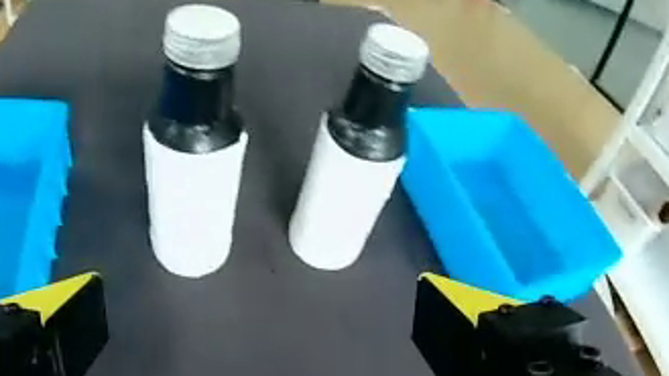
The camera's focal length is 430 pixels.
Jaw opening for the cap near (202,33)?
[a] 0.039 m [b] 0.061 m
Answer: a
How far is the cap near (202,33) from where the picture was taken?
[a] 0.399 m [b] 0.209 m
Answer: b
